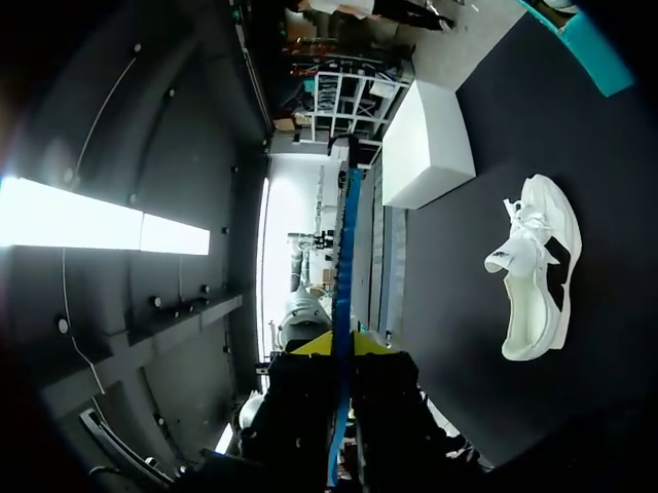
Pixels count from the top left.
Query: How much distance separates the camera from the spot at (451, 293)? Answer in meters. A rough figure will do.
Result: Roughly 0.56 meters
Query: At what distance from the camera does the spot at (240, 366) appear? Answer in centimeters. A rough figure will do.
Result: Roughly 437 centimeters
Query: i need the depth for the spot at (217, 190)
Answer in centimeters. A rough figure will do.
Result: Roughly 372 centimeters
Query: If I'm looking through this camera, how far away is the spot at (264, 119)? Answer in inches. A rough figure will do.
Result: Roughly 163 inches
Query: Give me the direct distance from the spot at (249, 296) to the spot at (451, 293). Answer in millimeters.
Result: Roughly 4735 millimeters
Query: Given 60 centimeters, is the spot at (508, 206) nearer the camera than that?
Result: Yes
